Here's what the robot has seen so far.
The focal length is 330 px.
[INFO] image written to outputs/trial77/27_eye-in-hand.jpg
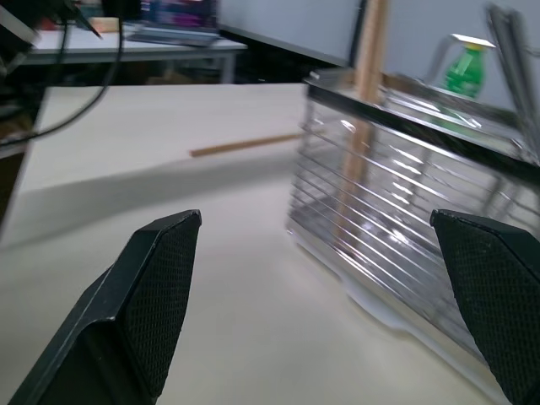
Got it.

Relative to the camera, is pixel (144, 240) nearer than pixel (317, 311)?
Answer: Yes.
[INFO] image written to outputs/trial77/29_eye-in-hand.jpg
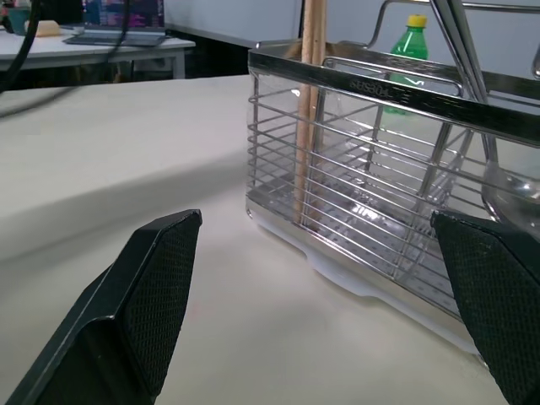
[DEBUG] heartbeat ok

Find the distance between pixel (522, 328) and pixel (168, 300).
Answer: 73 millimeters.
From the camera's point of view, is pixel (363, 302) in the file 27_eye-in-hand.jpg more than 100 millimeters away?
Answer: Yes.
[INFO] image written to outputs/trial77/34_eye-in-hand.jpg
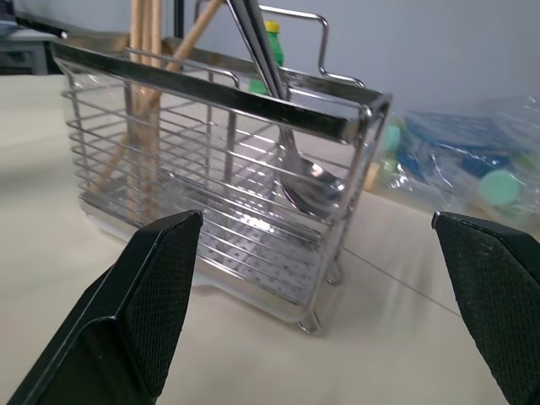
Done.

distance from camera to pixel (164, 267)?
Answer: 72 millimeters.
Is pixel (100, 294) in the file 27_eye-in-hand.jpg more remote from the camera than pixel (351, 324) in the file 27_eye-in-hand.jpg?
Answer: No.
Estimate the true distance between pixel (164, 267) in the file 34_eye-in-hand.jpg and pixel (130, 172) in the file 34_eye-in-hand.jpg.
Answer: 184 millimeters.
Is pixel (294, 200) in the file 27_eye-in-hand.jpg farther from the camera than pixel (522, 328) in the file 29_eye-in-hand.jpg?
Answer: Yes.
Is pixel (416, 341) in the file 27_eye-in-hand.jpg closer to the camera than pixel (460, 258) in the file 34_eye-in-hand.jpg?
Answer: No.
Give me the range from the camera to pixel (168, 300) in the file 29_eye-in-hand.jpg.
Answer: 75 millimeters.
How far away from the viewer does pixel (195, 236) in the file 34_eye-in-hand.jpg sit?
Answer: 97 millimeters.
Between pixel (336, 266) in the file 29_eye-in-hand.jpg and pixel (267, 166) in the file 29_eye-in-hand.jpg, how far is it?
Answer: 94 millimeters.
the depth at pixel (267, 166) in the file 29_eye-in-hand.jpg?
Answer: 264 millimeters.
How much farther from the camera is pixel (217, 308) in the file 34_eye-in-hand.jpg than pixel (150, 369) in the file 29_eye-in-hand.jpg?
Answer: 170 millimeters.
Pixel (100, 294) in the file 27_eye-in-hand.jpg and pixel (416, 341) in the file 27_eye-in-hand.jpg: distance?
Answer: 236 millimeters.
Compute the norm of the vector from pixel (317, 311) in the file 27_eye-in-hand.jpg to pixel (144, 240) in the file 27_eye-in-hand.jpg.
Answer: 212 millimeters.
